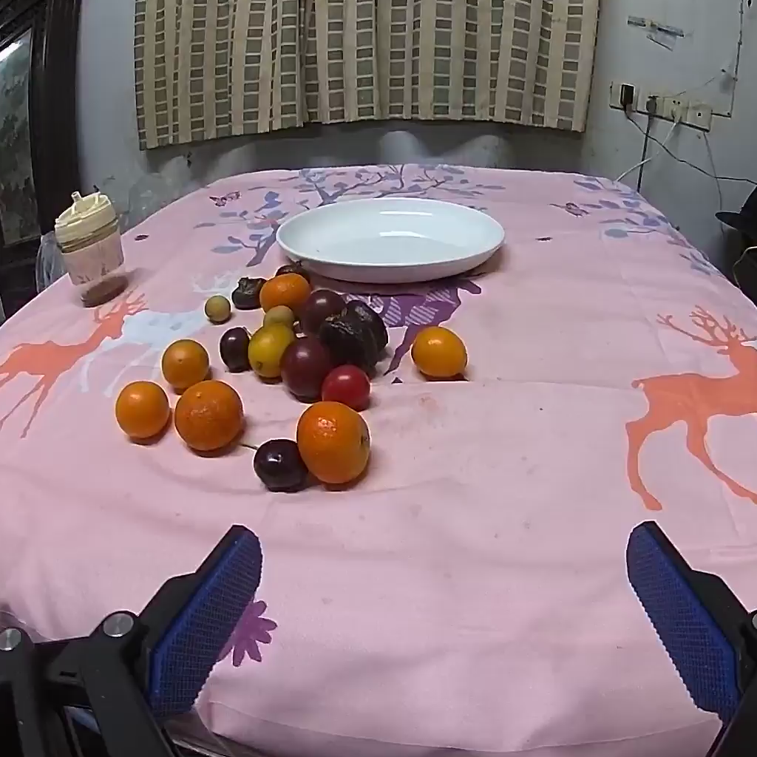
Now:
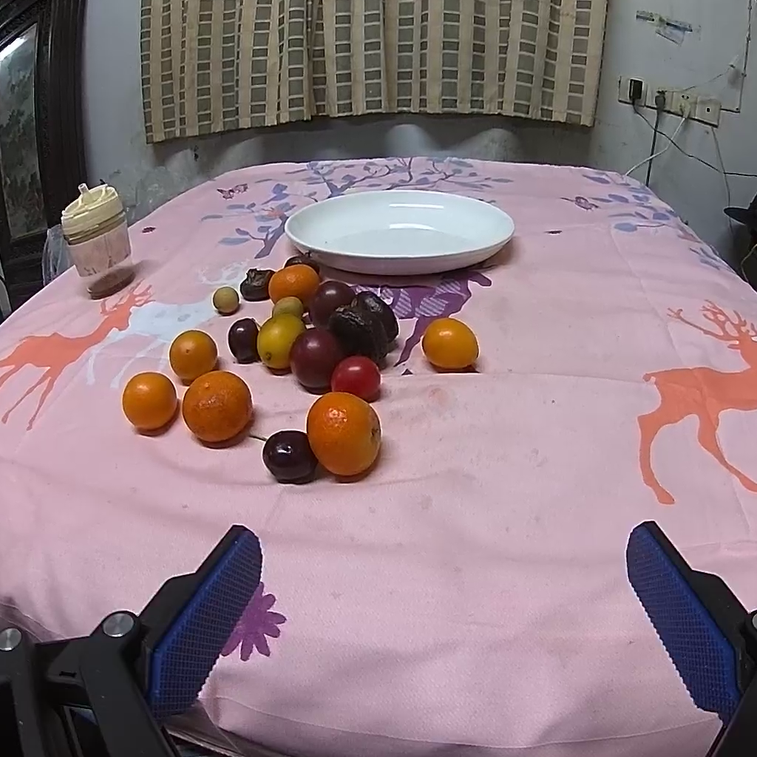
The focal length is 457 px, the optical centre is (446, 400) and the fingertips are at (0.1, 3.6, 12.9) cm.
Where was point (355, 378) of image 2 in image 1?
[345, 387]
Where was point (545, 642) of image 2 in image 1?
[537, 646]
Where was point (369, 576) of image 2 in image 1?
[359, 583]
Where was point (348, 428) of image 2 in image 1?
[337, 437]
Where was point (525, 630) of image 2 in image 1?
[517, 634]
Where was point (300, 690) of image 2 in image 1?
[293, 695]
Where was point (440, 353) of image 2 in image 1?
[430, 362]
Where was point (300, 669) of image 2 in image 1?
[292, 674]
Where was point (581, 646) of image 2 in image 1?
[574, 650]
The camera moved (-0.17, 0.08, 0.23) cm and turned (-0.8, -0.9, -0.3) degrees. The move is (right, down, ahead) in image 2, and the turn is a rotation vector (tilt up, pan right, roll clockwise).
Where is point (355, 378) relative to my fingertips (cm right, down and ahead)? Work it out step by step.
Same point in image 1: (345, 387)
Lens distortion: small
With the camera's turn undone = (345, 387) rotated by (0.8, 0.9, 0.3) degrees = (353, 380)
Disparity in x = 353 - 355 = -2 px, too small to triangulate
Depth by eye ~ 27.1 cm
Right of the camera = (x - centre x) * depth / focal length = (355 - 446) * 27.1 / 457 = -5.4 cm
Down from the camera = (y - centre y) * depth / focal length = (378 - 400) * 27.1 / 457 = -1.3 cm
From the fingertips = (right, down, depth) - fingertips = (-5.4, -1.3, 27.1) - (0.1, 3.6, 12.9) = (-5.5, -4.9, 14.2) cm
Between the fingers? no
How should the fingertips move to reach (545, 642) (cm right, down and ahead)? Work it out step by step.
Same point in image 1: (537, 646)
Lens distortion: too large to triangulate
Depth by eye ~ 15.7 cm
Right of the camera ~ 3.8 cm
Down from the camera ~ 9.4 cm
From the fingertips = (right, down, depth) - fingertips = (3.8, 9.4, 15.7) - (0.1, 3.6, 12.9) = (3.7, 5.8, 2.8) cm
Between the fingers? no
